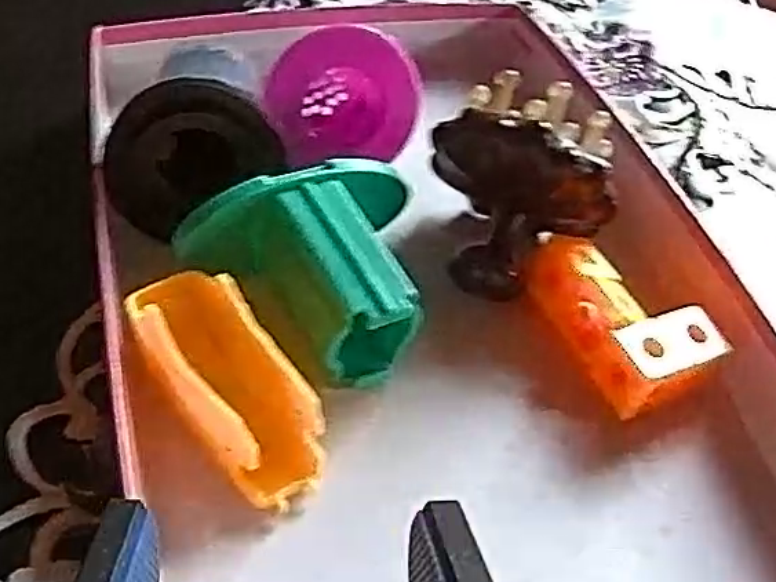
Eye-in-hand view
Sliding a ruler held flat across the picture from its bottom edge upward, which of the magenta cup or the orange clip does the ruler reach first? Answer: the orange clip
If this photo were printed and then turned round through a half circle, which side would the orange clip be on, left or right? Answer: right
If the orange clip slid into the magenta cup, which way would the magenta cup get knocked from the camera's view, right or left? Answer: right
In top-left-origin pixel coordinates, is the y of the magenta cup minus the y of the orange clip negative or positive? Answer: negative
